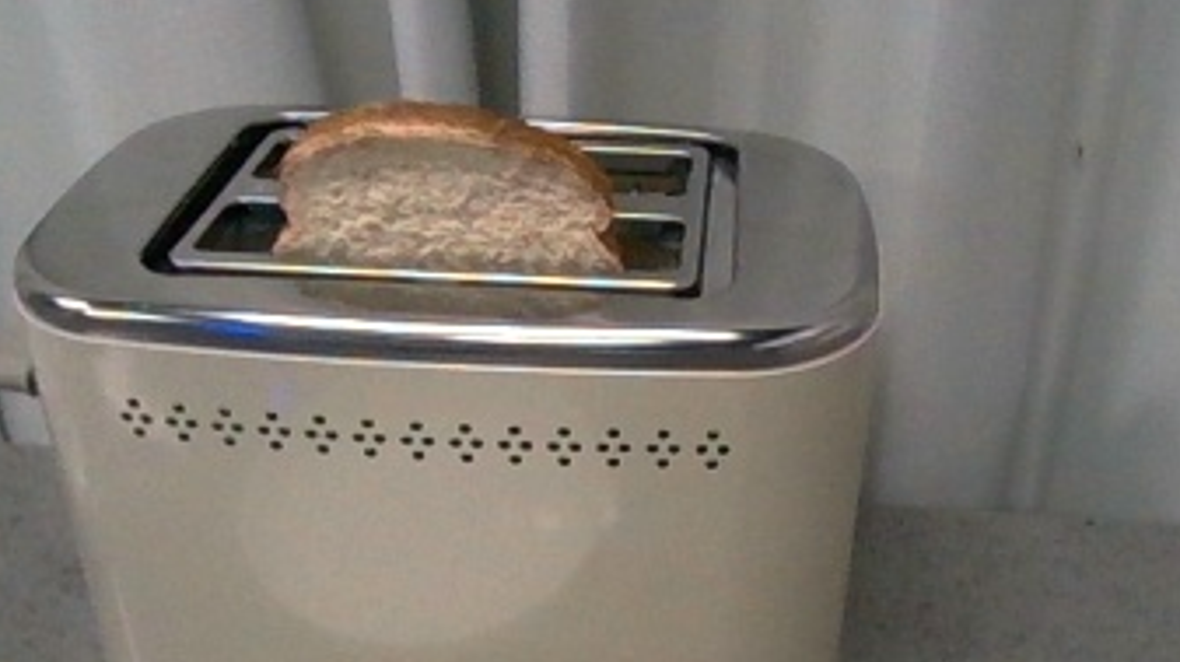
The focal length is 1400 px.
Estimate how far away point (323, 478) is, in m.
0.39
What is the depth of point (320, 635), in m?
0.42
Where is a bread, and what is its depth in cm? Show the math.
Position in the image: (404, 183)
Opposite edges: (281, 180), (610, 193)
Span in pixels = √((610 − 281)² + (193 − 180)²) = 329 px
Real span ≈ 9.3 cm
Distance from the camera = focal length × real span ÷ span in pixels = 1400 × 9.3 ÷ 329 = 39.6 cm
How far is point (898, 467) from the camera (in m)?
0.62
